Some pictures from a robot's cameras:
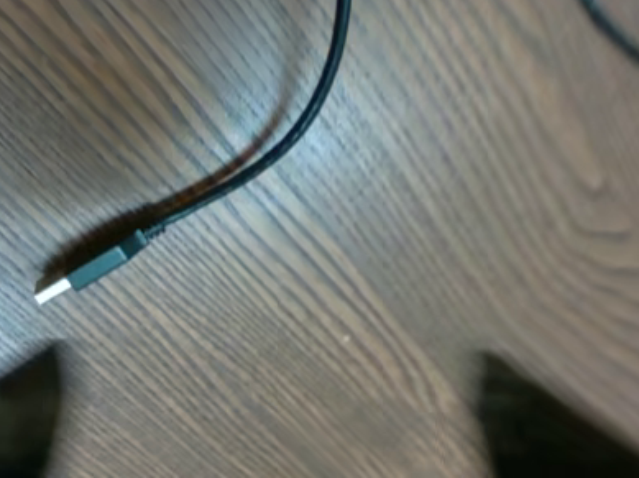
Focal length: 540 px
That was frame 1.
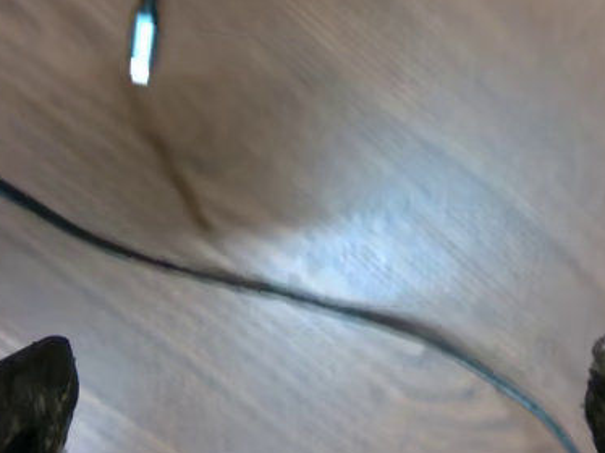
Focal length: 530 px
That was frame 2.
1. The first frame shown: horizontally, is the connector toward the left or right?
left
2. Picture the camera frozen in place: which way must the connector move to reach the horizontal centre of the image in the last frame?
right
